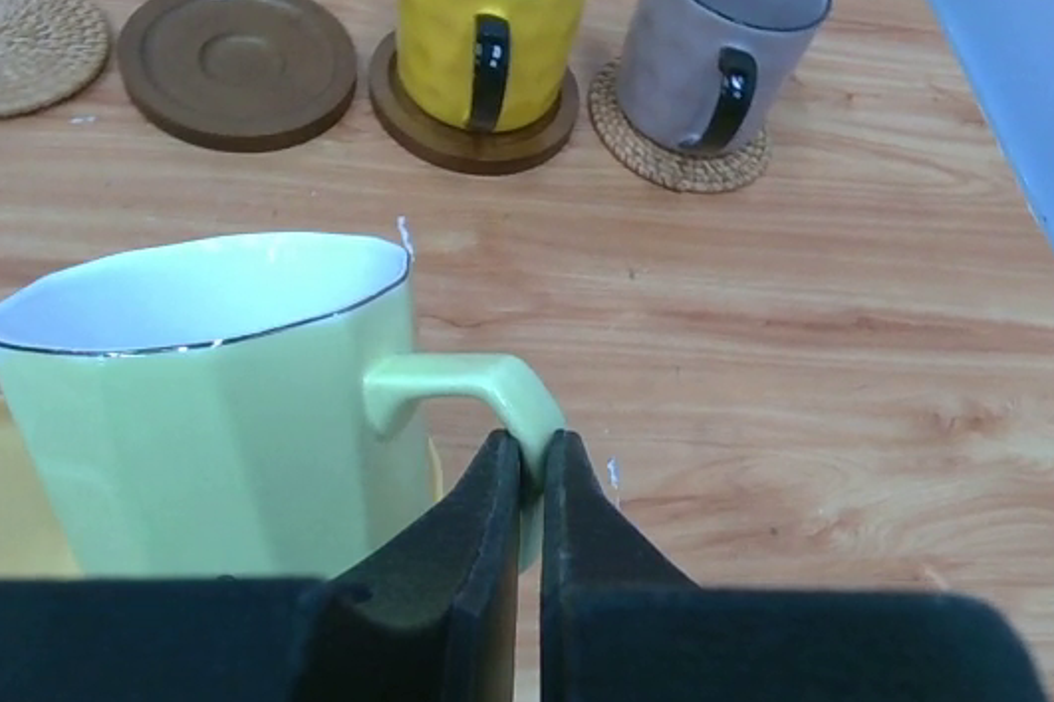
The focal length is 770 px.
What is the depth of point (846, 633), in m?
0.032
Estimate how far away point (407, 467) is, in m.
0.161
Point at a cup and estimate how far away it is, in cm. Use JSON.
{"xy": [687, 46], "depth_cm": 35.5}
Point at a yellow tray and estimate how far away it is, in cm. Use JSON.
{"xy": [8, 536], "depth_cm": 25.4}
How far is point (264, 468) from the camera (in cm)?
13.5
